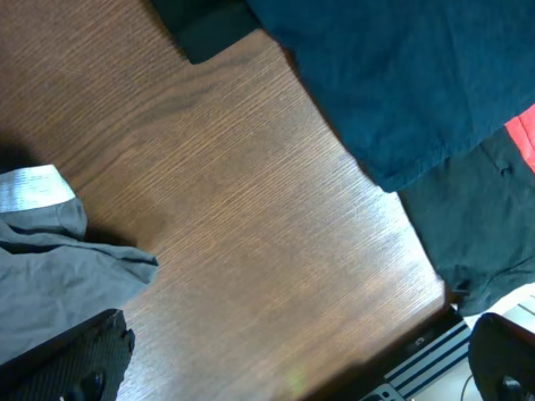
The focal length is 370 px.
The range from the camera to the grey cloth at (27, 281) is 0.255 meters.
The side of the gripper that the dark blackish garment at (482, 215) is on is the right.
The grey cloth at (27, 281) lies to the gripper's left.
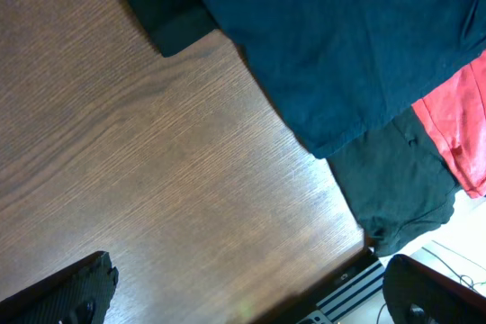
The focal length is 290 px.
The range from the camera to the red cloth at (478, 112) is 0.315 meters.
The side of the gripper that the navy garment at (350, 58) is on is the right.
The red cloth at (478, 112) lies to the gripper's right.
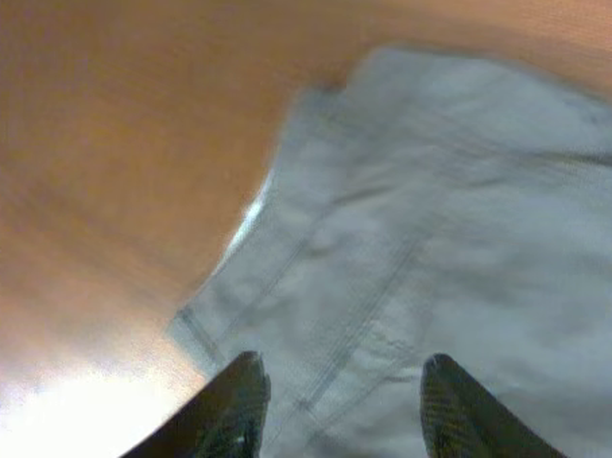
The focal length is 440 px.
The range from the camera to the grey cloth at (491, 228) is 0.253 meters.
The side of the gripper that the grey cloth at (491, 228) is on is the right.
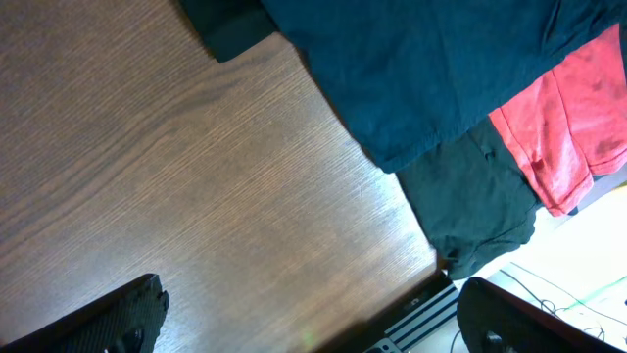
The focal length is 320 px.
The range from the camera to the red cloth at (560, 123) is 0.315 meters.
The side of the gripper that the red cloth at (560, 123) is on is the right.
